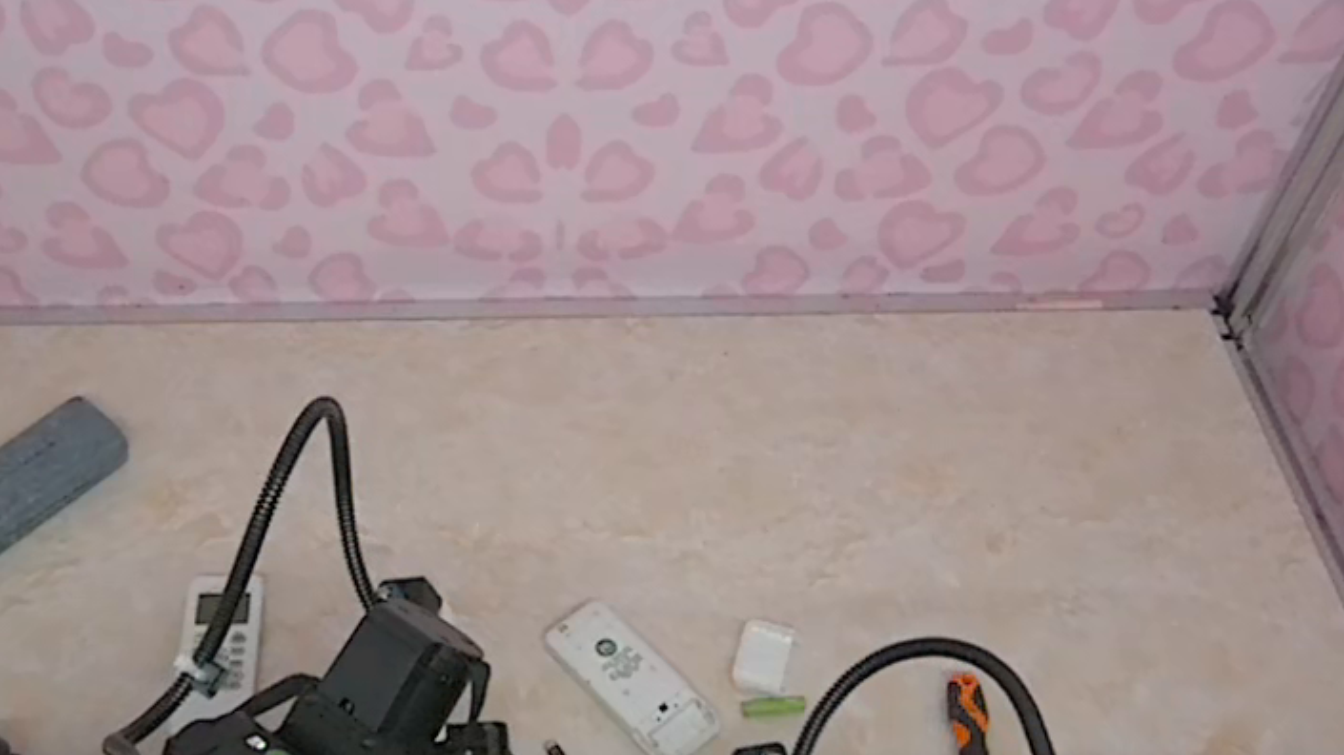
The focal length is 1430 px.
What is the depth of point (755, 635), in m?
1.02
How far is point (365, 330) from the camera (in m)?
1.22
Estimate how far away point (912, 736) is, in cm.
98.1
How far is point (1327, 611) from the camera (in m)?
1.04
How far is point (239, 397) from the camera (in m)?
1.18
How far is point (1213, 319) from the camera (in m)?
1.25
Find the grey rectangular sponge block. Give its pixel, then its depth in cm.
(20, 485), 107.4 cm
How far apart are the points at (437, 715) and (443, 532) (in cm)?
40.3
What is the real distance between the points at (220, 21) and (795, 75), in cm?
43.7
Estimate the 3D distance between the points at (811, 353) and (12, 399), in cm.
66.8
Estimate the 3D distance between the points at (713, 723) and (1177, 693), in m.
0.34
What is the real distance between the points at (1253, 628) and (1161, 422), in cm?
19.2
